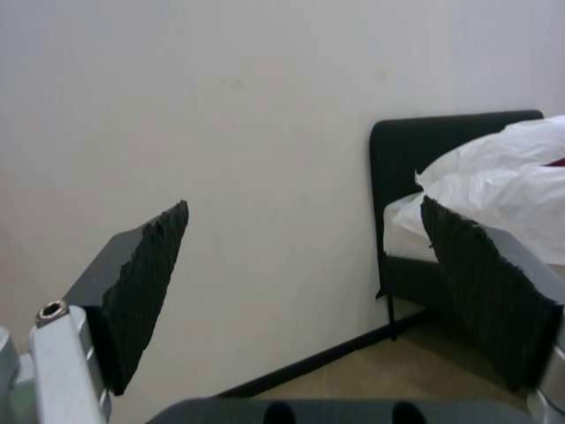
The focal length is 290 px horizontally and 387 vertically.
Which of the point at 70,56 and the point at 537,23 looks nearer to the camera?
the point at 70,56

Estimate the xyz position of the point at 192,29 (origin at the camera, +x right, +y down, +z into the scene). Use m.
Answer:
(-0.333, -0.503, 1.042)

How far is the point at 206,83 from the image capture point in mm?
1065

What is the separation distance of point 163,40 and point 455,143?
1.38m

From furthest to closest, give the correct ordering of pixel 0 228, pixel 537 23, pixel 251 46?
pixel 537 23 > pixel 251 46 > pixel 0 228

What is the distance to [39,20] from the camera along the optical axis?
88.3 cm

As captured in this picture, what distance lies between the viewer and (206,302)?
1.07 metres

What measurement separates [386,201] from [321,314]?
1.634 feet

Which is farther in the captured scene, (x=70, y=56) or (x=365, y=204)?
(x=365, y=204)

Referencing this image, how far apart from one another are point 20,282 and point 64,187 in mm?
250

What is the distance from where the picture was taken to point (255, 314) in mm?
1142

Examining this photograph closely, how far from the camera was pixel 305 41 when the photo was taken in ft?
3.95

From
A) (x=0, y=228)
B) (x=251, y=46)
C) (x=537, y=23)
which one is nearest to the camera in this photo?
(x=0, y=228)

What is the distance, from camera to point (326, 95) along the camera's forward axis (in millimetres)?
1246

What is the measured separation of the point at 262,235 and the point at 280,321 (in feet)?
0.91

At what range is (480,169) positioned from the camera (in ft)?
3.46

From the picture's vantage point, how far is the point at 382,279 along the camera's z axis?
1.34 m

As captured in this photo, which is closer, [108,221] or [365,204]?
[108,221]

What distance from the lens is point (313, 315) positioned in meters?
1.24

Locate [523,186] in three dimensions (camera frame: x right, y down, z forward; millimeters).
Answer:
(667, -54, 793)

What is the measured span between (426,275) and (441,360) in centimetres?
26.4

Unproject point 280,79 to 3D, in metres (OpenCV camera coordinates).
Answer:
(-0.012, -0.408, 1.170)

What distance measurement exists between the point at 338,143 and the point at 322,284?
47.0 centimetres
